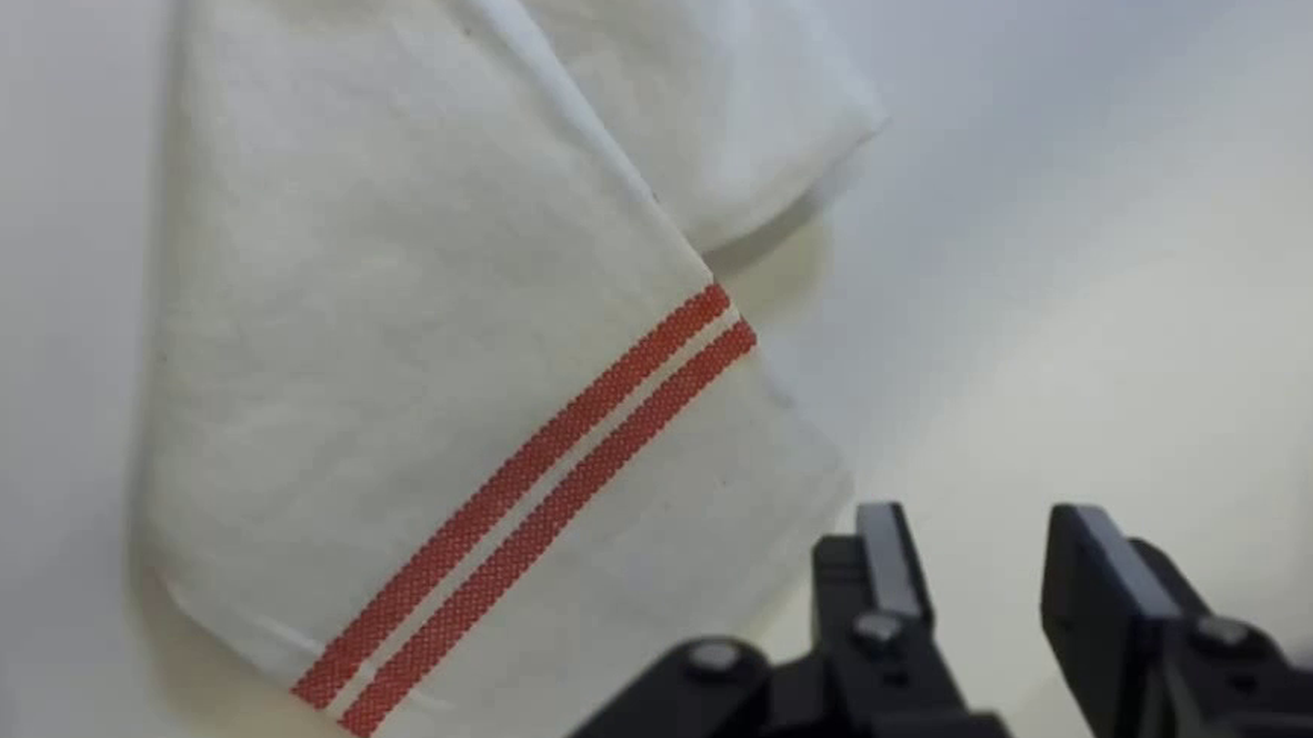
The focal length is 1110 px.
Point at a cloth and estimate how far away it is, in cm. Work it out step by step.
Position in the image: (410, 292)
Endpoints: (156, 322), (763, 367)
Size in pixels = √((763 - 156)² + (367 - 322)²) = 609 px
Actual size ≈ 14.5 cm
Depth = focal length × actual size / size in pixels = 1110 × 14.5 / 609 = 26.4 cm
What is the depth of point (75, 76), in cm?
22.8
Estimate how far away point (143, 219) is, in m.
0.240
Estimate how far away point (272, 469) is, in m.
0.258
